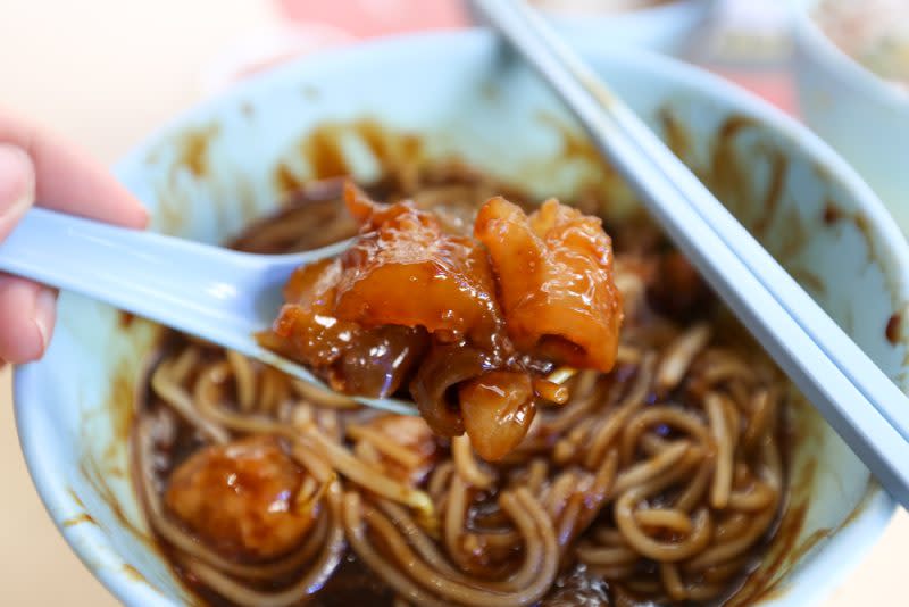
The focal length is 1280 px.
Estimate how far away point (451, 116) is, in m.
0.324
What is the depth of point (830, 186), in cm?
26.1
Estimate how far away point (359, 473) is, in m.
0.270
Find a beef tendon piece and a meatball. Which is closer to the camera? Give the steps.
Beef tendon piece: pixel (553, 281), depth: about 22.1 cm
Meatball: pixel (242, 498), depth: about 25.5 cm
Comparison: 22.1 < 25.5
Closer: beef tendon piece
